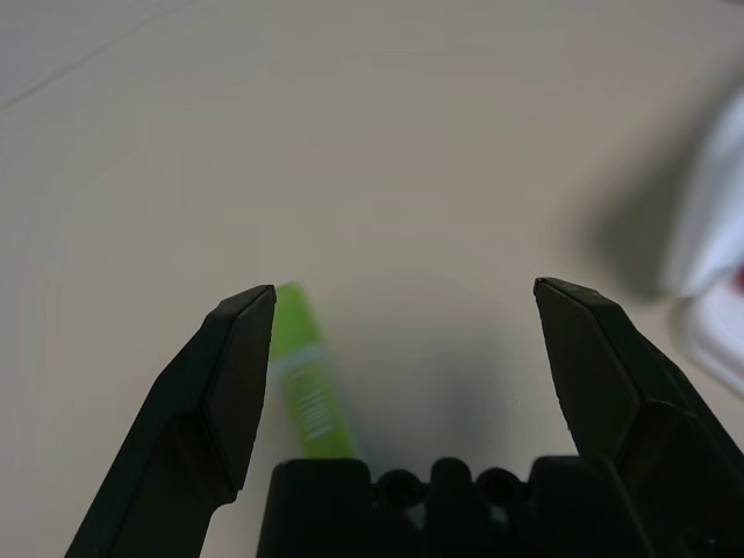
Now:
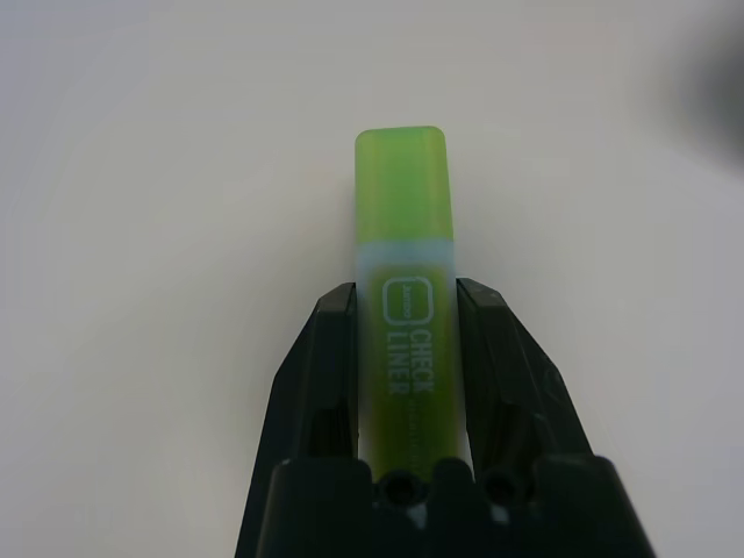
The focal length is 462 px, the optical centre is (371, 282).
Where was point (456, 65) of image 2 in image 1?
[389, 216]
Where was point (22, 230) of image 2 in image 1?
[23, 344]
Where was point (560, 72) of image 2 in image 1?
[467, 223]
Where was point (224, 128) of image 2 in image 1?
[205, 260]
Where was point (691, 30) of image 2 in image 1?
[557, 196]
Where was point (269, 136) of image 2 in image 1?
[241, 268]
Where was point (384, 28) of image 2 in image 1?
[335, 185]
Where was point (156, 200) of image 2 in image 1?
[144, 319]
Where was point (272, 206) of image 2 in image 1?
hidden
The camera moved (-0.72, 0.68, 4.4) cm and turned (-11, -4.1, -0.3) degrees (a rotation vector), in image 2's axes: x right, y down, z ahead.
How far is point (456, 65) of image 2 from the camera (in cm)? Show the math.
Match in image 1: (389, 216)
Lens distortion: small
With the camera's turn undone = (389, 216) rotated by (11, 4.1, 0.3) degrees = (425, 121)
Disparity in y = 121 − 65 = 56 px
Pixels from centre = 121 − 282 = -161 px
Depth = (focal length × move down − pixels from centre × move ahead) / disparity = (462 × 0.68 − (-161) × 4.4) / 56 = (314.16 − (-708.4)) / 56 = 1022.56 / 56 = 18.3 cm
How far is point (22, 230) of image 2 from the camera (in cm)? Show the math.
Match in image 1: (23, 344)
Lens distortion: small
With the camera's turn undone = (23, 344) rotated by (11, 4.1, 0.3) degrees = (74, 252)
Disparity in x = 74 − 22 = 52 px
Pixels from centre = 74 − 371 = -297 px
Depth = (focal length × move right − pixels from centre × move ahead) / disparity = (462 × (-0.72) − (-297) × 4.4) / 52 = (-332.64 − (-1306.8)) / 52 = 974.16 / 52 = 18.7 cm
